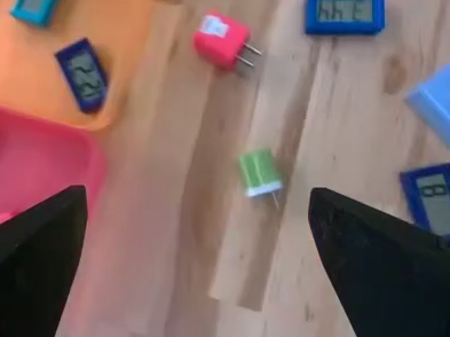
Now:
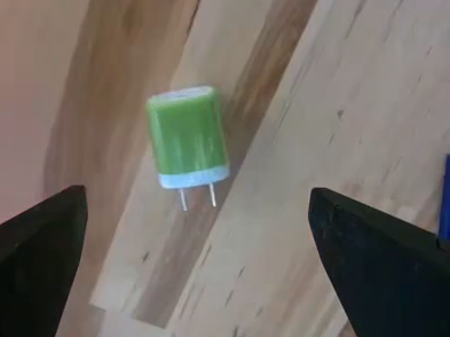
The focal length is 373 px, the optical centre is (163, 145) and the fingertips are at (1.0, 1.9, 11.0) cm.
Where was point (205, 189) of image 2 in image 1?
[271, 198]
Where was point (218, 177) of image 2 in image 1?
[277, 184]
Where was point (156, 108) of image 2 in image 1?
[241, 155]
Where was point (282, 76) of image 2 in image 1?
[299, 143]
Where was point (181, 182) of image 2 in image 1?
[259, 189]
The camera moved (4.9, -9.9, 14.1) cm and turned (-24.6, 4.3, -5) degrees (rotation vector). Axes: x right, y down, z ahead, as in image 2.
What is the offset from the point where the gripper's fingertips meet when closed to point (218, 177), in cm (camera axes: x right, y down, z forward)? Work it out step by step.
Match in image 1: (277, 184)
Lens distortion: small
With the camera's turn undone = (277, 184) rotated by (24.6, -4.3, 5) degrees = (254, 29)
Shift in y = 29 - 177 = -148 px
Pixels from centre = 29 - 145 = -116 px
Depth = (focal length * move down - pixels from centre * move ahead) / shift = (373 * (-9.9) - (-116) * 14.1) / (-148) = (-3692.7 - (-1635.6)) / (-148) = -2057.1 / (-148) = 13.9 cm
Right of the camera = (x - centre x) * depth / focal length = (218 - 163) * 13.9 / 373 = 2.0 cm
Down from the camera = (y - centre y) * depth / focal length = (177 - 145) * 13.9 / 373 = 1.2 cm
From the fingertips = (right, down, depth) - fingertips = (2.0, 1.2, 13.9) - (1.0, 1.9, 11.0) = (1.0, -0.7, 2.9) cm
Between the fingers? no
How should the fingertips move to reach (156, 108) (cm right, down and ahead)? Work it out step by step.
Match in image 1: (241, 155)
Lens distortion: small
With the camera's turn undone = (241, 155) rotated by (24.6, -4.3, 5) degrees = (223, -6)
Shift in y = -6 - 108 = -114 px
Pixels from centre = -6 - 145 = -151 px
Depth = (focal length * move down - pixels from centre * move ahead) / shift = (373 * (-9.9) - (-151) * 14.1) / (-114) = (-3692.7 - (-2129.1)) / (-114) = -1563.6 / (-114) = 13.7 cm
Right of the camera = (x - centre x) * depth / focal length = (156 - 163) * 13.7 / 373 = -0.3 cm
Down from the camera = (y - centre y) * depth / focal length = (108 - 145) * 13.7 / 373 = -1.4 cm
From the fingertips = (right, down, depth) - fingertips = (-0.3, -1.4, 13.7) - (1.0, 1.9, 11.0) = (-1.3, -3.3, 2.7) cm
Between the fingers? no
